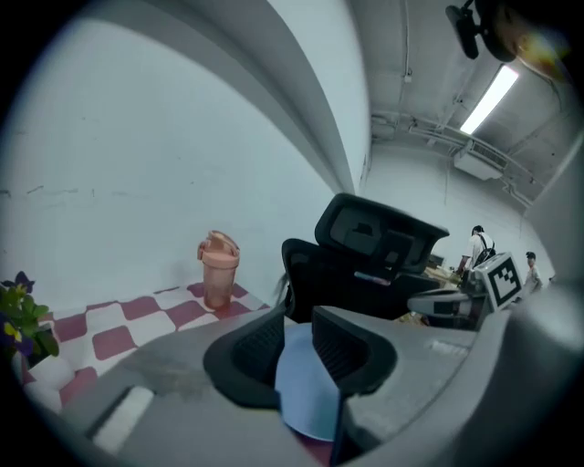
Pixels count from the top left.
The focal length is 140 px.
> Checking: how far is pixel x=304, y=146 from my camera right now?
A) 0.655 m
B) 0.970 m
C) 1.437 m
A) 0.655 m
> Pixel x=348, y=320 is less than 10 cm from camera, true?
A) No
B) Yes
B) Yes
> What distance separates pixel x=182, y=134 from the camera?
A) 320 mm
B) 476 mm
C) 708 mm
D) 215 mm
D) 215 mm
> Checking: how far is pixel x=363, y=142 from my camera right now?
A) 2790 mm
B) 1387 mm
B) 1387 mm
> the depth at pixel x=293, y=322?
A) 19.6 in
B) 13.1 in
B) 13.1 in
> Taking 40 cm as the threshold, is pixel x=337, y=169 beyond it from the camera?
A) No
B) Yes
B) Yes
